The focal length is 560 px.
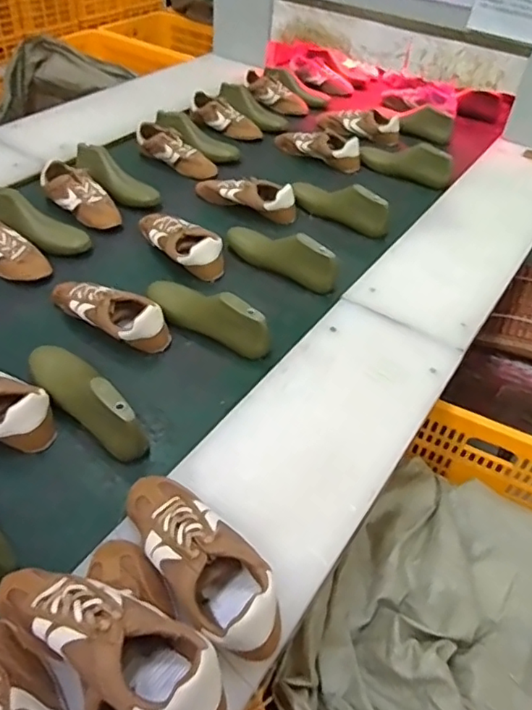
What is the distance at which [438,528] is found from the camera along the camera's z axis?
941mm

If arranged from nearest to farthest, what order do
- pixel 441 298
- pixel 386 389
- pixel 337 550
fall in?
pixel 337 550, pixel 386 389, pixel 441 298

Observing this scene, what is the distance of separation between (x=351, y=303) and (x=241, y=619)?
0.638 metres

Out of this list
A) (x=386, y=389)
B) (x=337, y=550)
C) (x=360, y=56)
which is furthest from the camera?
(x=360, y=56)

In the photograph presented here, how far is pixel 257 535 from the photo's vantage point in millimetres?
712

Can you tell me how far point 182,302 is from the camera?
3.273ft

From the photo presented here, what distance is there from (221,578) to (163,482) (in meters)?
0.141

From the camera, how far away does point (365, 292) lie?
1.083 meters

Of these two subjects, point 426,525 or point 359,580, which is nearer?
point 359,580

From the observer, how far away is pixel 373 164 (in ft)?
5.048

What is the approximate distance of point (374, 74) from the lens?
204.7cm

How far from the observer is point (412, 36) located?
1650 mm

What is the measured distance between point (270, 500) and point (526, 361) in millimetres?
777

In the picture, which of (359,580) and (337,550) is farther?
(359,580)

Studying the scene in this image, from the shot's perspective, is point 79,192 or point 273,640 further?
point 79,192

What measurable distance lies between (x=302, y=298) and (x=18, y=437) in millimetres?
589

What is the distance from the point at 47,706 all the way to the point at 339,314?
0.724m

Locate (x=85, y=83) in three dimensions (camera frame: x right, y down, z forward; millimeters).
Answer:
(-639, -957, 1945)

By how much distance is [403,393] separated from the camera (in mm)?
903

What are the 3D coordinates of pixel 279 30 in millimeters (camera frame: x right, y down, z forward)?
(44, -1107, 1876)

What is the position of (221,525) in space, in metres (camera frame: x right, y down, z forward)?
(-0.052, 0.198, 0.655)

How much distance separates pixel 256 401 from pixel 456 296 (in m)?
0.479

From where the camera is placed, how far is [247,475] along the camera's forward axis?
2.587 ft
